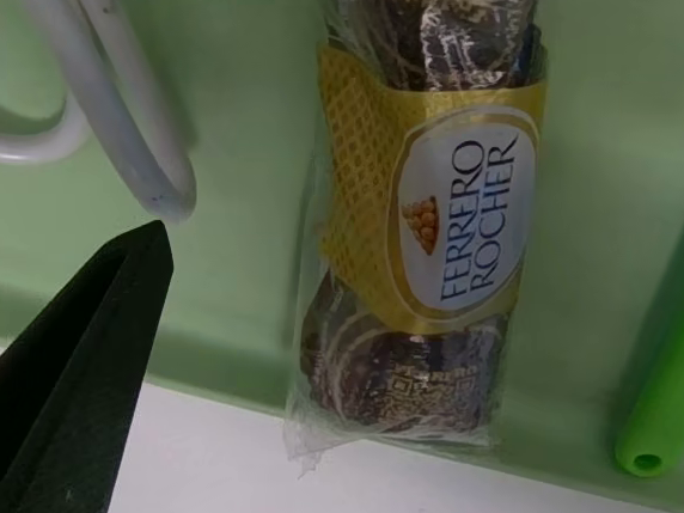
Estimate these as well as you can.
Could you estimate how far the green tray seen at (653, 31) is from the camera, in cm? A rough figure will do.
14
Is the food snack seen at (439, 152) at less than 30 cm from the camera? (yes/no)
Yes.
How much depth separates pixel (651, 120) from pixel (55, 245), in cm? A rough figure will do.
3
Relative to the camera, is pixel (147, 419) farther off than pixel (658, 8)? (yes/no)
Yes.
